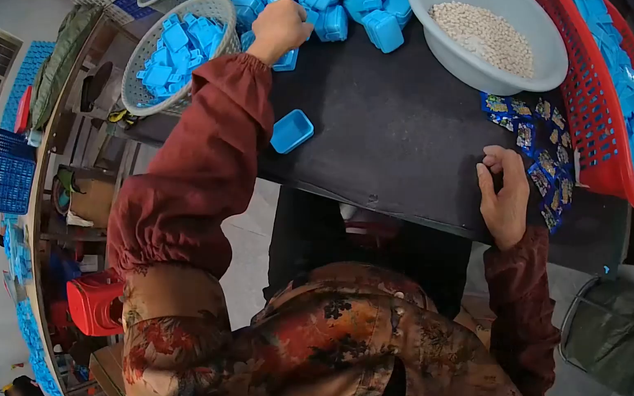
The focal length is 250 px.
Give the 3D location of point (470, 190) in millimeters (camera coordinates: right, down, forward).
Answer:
(198, -9, 279)

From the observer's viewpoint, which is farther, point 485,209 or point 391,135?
point 391,135

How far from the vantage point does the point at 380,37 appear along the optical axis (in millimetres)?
286

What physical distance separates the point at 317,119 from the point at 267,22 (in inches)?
5.96

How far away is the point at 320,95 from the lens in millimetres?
340

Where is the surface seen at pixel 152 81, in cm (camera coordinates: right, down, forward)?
(-27.1, -19.2, 31.8)

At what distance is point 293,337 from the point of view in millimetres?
181

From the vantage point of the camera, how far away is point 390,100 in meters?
0.316

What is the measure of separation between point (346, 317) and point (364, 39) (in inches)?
14.99

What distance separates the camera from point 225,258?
0.781 ft

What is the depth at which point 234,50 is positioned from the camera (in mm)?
303

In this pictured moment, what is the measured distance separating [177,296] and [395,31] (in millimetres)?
395

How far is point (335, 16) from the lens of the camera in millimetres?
305

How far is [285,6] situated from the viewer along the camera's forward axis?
23.7cm

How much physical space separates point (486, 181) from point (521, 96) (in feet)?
0.586

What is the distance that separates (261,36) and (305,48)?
0.406 feet

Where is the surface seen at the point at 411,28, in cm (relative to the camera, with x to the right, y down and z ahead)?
(15.4, -27.1, 31.5)

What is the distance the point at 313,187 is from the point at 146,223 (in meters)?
0.210

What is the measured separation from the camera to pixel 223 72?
214 millimetres
